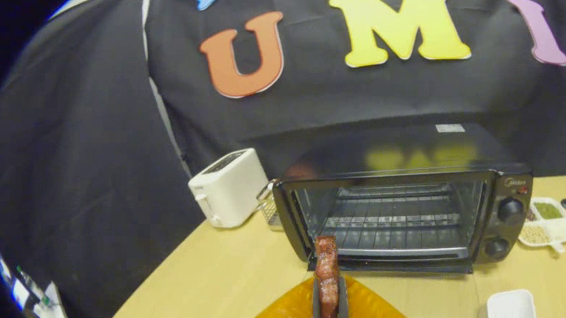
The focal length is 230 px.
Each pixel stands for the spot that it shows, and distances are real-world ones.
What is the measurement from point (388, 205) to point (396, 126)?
287 mm

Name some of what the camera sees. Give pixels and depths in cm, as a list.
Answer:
- toaster oven (404, 220): 36.0 cm
- desk (208, 285): 38.8 cm

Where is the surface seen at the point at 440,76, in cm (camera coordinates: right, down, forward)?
(39.5, -27.4, 48.2)

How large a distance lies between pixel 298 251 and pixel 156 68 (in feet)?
3.28

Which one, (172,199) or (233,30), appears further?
(172,199)

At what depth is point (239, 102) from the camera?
760 mm

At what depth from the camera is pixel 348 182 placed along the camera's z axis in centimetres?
26.9

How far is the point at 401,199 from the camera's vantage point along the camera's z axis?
1.370 feet

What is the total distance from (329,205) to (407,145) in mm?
191

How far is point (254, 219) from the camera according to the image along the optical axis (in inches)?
23.75

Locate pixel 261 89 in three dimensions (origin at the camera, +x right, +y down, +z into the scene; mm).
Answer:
(-76, -251, 714)

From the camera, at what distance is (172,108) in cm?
87.5

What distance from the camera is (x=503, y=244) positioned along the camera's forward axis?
180 millimetres

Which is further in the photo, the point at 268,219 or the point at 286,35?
the point at 286,35

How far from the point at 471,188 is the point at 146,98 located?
1.06 meters

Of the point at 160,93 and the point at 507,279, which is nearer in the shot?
the point at 507,279

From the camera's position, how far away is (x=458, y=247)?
9.74 inches

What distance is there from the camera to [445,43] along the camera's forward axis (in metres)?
0.44
